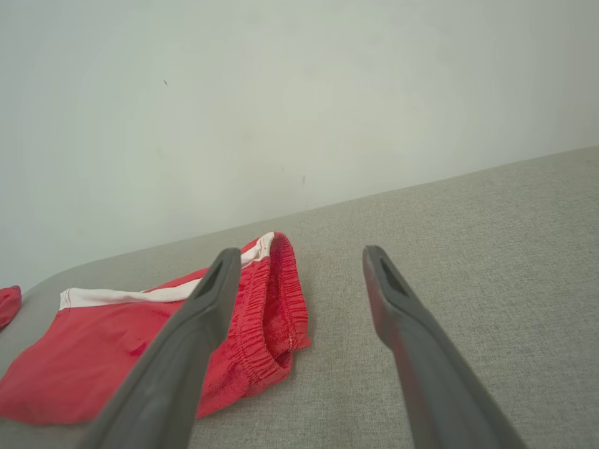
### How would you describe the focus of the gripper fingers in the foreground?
The gripper fingers in the foreground appear blurred and out of focus.

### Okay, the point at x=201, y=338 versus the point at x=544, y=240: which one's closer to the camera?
The point at x=201, y=338

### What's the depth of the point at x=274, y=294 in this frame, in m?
0.226 m

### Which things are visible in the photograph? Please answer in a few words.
Red and white fabric, gripper fingers, pale wall

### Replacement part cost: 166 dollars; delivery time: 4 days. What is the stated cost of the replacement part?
The stated cost of the replacement part is 166 dollars.

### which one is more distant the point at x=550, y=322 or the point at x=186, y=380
The point at x=550, y=322

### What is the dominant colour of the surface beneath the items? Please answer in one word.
Grey

